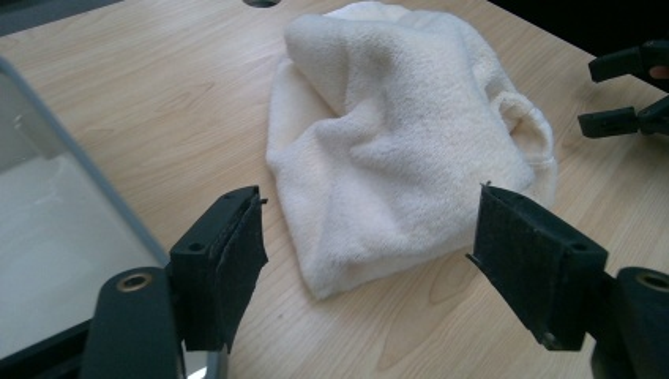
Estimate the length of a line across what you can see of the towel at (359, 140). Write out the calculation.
Real size ≈ 19.1 cm
Edge pixels: (272, 170), (515, 89)
Size in pixels = √((515 − 272)² + (170 − 89)²) = 256 px
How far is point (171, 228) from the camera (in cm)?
24.6
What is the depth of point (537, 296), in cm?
7.6
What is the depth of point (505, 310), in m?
0.234
